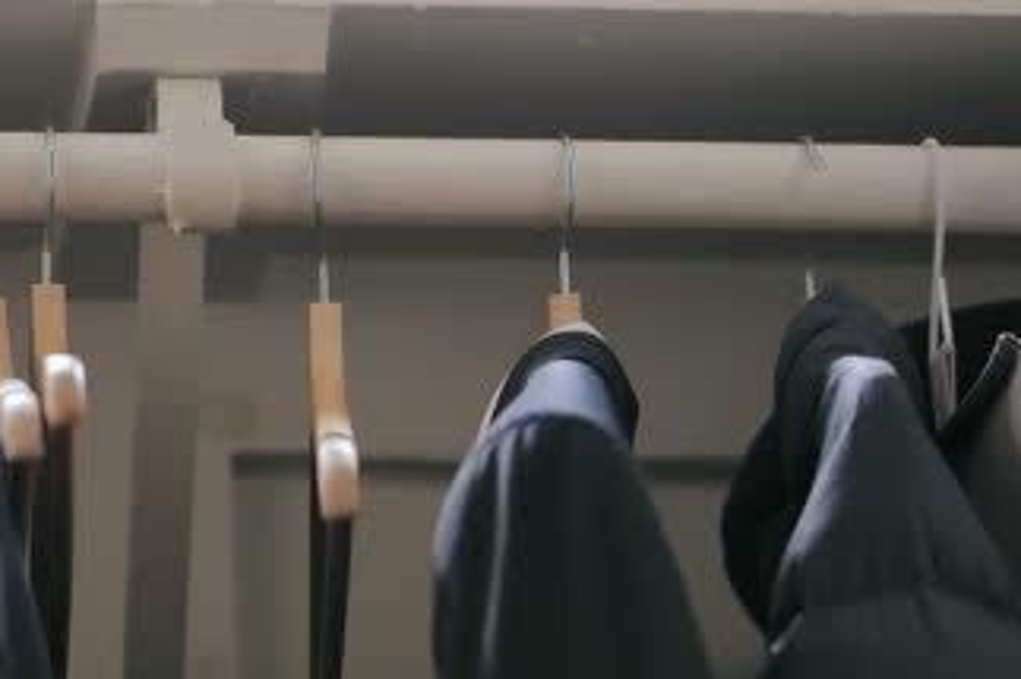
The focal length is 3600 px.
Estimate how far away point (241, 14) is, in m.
1.519
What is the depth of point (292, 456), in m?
1.716
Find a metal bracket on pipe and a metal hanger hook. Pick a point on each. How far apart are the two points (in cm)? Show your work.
Metal bracket on pipe: pixel (197, 156), depth ≈ 148.0 cm
Metal hanger hook: pixel (940, 251), depth ≈ 150.5 cm
Gap across the image ≈ 31.2 cm
Depth gap = 150.5 - 148.0 = 2.5 cm
Straight-line distance = √(gap across the image² + depth gap²) = √(31.2² + 2.5²) = 31.3 cm
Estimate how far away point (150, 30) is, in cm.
151.4
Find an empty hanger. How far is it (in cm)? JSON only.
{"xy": [327, 510], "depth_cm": 136.1}
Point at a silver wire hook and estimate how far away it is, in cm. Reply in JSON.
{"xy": [317, 222], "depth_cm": 149.3}
